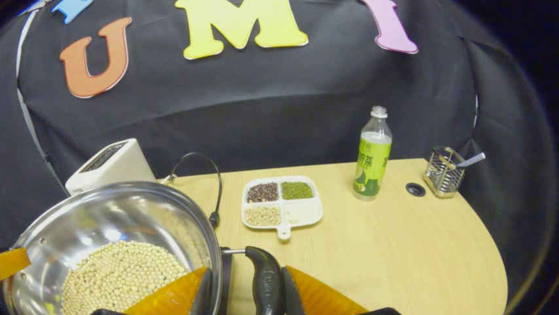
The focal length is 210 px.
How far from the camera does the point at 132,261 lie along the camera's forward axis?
15.2 cm

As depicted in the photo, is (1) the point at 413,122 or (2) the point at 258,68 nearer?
(2) the point at 258,68

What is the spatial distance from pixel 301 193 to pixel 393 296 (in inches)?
11.36

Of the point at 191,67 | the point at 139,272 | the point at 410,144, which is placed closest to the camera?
the point at 139,272

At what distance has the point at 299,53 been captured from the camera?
518 millimetres

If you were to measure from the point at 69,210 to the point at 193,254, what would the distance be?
182mm

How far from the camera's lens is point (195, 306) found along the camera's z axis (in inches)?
2.78

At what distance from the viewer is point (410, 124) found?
625 mm

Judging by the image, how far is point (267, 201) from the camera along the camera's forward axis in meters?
0.40

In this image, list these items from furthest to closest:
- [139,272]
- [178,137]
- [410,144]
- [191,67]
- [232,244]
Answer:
[410,144] > [178,137] > [191,67] > [232,244] > [139,272]

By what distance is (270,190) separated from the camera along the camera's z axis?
1.441 feet

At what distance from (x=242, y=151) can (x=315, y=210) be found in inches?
12.96

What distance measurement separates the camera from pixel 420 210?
14.49 inches

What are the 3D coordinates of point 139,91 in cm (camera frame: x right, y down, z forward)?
(-39.1, -24.1, 48.9)

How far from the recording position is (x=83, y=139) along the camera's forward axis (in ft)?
1.52

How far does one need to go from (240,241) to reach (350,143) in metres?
0.48

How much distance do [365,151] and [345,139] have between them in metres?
0.27

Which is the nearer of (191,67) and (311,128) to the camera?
(191,67)

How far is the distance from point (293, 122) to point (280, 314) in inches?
21.87

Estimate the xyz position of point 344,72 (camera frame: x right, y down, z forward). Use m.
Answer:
(0.196, -0.282, 0.544)

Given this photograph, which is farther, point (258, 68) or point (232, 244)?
point (258, 68)

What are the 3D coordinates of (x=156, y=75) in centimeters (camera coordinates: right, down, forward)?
(-33.1, -28.4, 48.5)

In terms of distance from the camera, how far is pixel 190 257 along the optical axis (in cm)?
16.3
